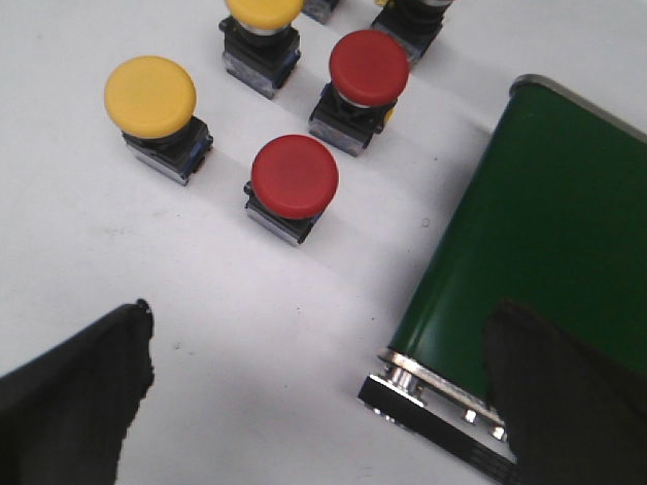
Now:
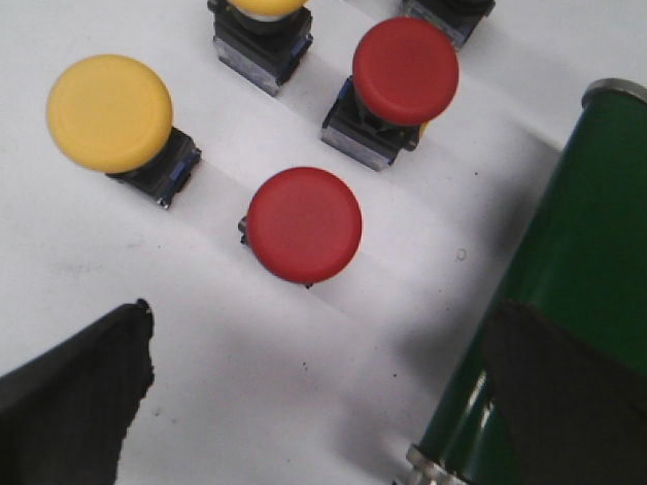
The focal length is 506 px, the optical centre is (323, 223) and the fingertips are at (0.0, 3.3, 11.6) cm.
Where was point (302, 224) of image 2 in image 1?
[292, 174]
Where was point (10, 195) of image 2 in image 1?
[60, 174]
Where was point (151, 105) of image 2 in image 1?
[181, 90]
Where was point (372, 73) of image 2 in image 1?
[343, 68]
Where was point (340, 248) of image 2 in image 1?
[322, 192]
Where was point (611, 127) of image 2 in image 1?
[528, 108]
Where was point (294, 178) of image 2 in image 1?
[286, 142]
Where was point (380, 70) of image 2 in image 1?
[349, 65]
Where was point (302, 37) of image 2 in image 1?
[292, 51]
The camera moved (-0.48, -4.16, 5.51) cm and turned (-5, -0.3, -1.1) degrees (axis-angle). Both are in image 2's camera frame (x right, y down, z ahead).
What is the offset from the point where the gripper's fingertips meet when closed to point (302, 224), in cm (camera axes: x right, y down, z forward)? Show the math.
Match in image 1: (292, 174)
Lens distortion: small
Without the rotation = (292, 174) rotated by (5, 0.3, 1.1) degrees = (296, 128)
Shift in y = 128 - 224 = -96 px
Pixels from centre = 128 - 223 = -95 px
Depth = (focal length × move down - pixels from centre × move ahead) / shift = (506 × (-4.16) - (-95) × 5.51) / (-96) = (-2104.96 - (-523.45)) / (-96) = -1581.51 / (-96) = 16.5 cm
Right of the camera = (x - centre x) × depth / focal length = (302 - 323) × 16.5 / 506 = -0.7 cm
Down from the camera = (y - centre y) × depth / focal length = (224 - 223) × 16.5 / 506 = 0.0 cm
Offset = (right, down, depth) - fingertips = (-0.7, 0.0, 16.5) - (0.0, 3.3, 11.6) = (-0.7, -3.3, 4.9) cm
Would closing now pinch that exact spot? no
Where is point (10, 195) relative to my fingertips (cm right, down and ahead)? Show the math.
Match in image 1: (60, 174)
Lens distortion: small
Without the rotation = (60, 174) rotated by (5, 0.3, 1.1) degrees = (61, 124)
Shift in y = 124 - 195 = -71 px
Pixels from centre = 124 - 223 = -99 px
Depth = (focal length × move down - pixels from centre × move ahead) / shift = (506 × (-4.16) - (-99) × 5.51) / (-71) = (-2104.96 - (-545.49)) / (-71) = -1559.47 / (-71) = 22.0 cm
Right of the camera ≈ -13.4 cm
Down from the camera ≈ -1.2 cm
Offset = (right, down, depth) - fingertips = (-13.4, -1.2, 22.0) - (0.0, 3.3, 11.6) = (-13.4, -4.5, 10.4) cm
Would closing now pinch that exact spot? no
